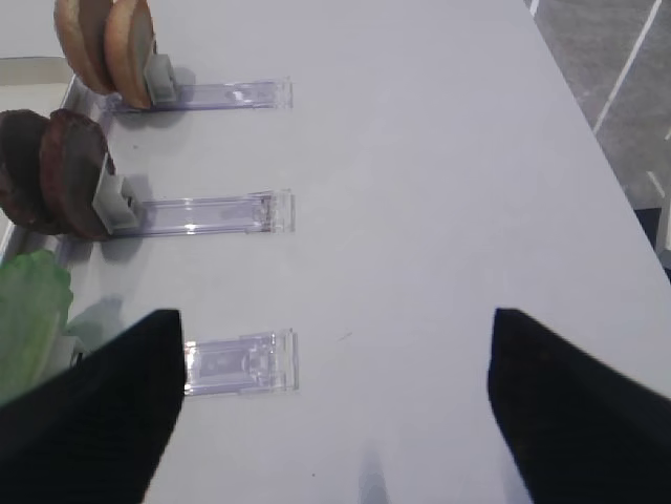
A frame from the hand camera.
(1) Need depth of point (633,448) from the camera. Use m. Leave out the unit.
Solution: 0.068
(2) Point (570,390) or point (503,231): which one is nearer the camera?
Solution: point (570,390)
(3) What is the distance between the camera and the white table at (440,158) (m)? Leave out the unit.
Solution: 0.447
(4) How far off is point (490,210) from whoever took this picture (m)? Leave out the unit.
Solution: 0.411
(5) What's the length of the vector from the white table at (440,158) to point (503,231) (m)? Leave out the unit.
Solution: 0.089
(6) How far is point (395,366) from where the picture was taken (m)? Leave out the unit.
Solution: 0.335
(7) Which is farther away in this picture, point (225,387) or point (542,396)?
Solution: point (225,387)
